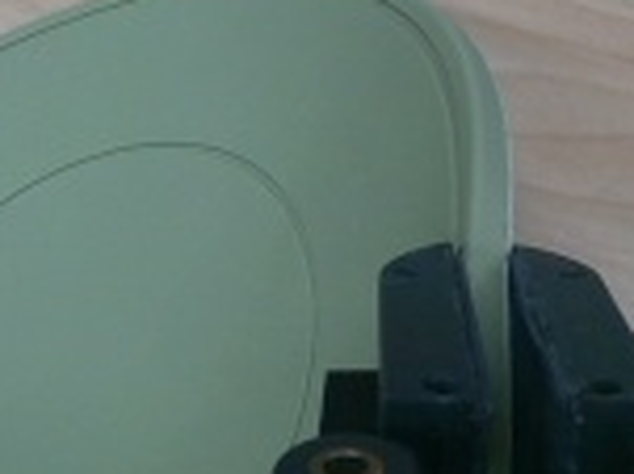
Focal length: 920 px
Prompt: What's the straight distance from the spot at pixel (31, 421) over to the plate at (81, 371), in mm?
Response: 10

Prompt: What's the depth to the plate at (81, 371), in mm?
Response: 144

Prompt: Quick sanity check: the spot at pixel (52, 274) more than 250 mm out from the camera? (yes/no)
Response: No.

Prompt: What's the distance to the spot at pixel (510, 383) from the camera position, in mm?
Response: 91

